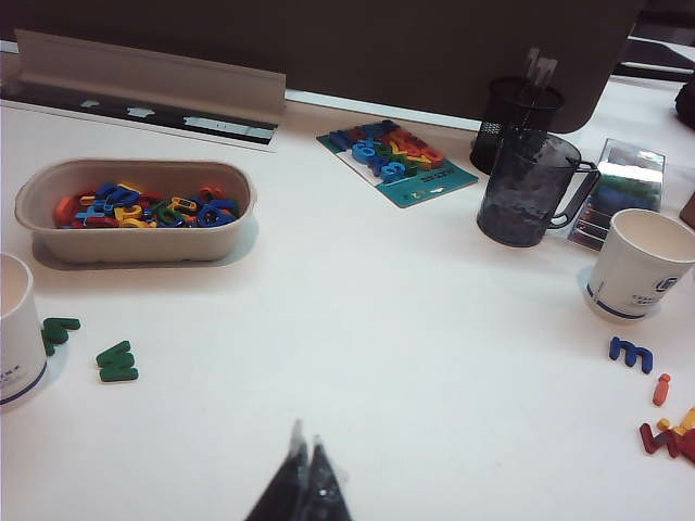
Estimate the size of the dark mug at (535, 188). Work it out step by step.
Actual size ≈ 12.0 cm
Endpoints: (508, 244), (560, 139)
Apparent size = √((560 − 508)² + (244 − 139)²) = 117 px
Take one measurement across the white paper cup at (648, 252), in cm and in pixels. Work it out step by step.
Actual size ≈ 9.8 cm
Endpoints: (624, 320), (662, 215)
Apparent size = √((662 − 624)² + (320 − 215)²) = 112 px
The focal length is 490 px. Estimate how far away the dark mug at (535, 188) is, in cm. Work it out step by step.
Depth = focal length × actual size ÷ apparent size = 490 × 12.0 ÷ 117 = 50.3 cm
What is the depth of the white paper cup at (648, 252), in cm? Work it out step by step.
Depth = focal length × actual size ÷ apparent size = 490 × 9.8 ÷ 112 = 42.9 cm
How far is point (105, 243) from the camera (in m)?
0.400
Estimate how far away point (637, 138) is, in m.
0.776
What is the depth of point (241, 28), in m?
0.655
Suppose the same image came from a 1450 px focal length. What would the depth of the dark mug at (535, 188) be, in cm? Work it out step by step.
Depth = focal length × actual size ÷ apparent size = 1450 × 12.0 ÷ 117 = 148.7 cm
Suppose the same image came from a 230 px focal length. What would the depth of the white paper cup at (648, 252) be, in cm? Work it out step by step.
Depth = focal length × actual size ÷ apparent size = 230 × 9.8 ÷ 112 = 20.1 cm
